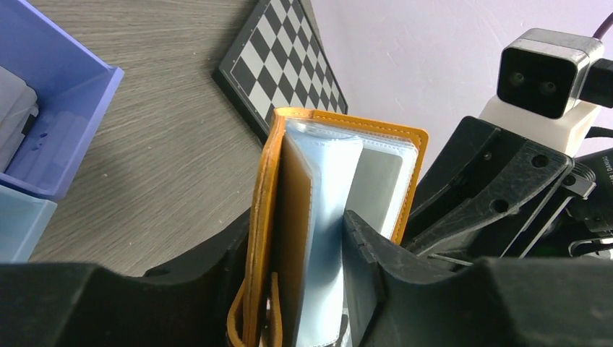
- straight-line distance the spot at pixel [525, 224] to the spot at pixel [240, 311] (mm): 170
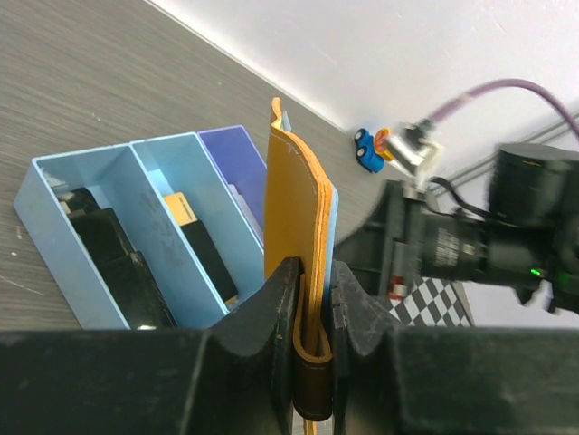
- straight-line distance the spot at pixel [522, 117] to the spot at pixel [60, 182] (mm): 891
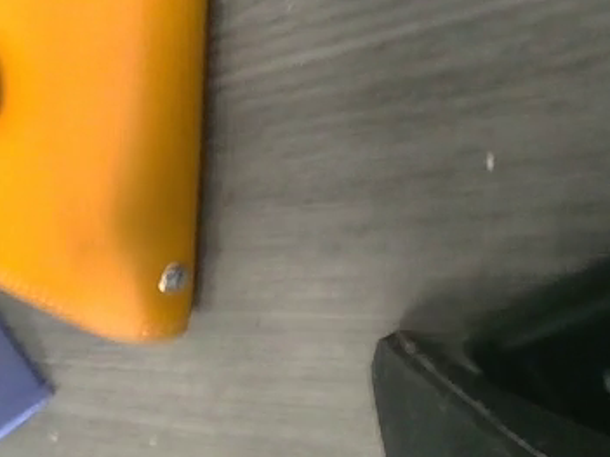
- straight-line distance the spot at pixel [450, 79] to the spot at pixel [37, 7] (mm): 84
